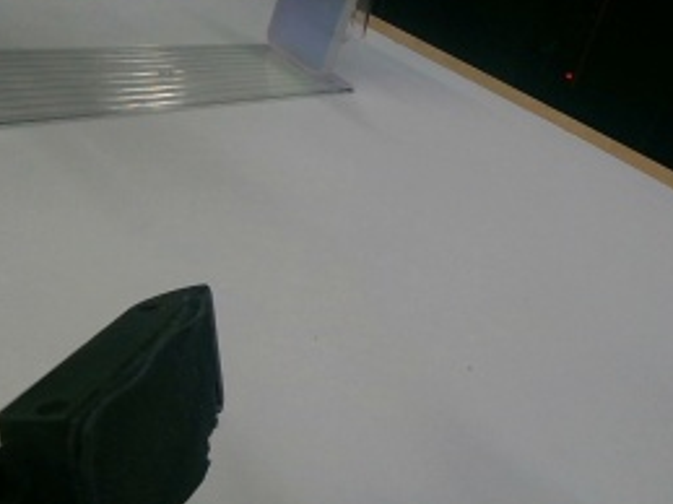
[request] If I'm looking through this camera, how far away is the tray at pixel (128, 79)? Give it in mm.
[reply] Approximately 372 millimetres
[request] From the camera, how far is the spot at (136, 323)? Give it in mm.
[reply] Approximately 81 millimetres
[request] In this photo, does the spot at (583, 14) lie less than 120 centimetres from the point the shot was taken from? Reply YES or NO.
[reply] NO
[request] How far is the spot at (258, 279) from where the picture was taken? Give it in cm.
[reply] Approximately 24.0 centimetres
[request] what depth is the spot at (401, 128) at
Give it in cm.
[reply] Approximately 39.1 centimetres
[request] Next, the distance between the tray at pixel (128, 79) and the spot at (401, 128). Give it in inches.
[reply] Approximately 6.8 inches
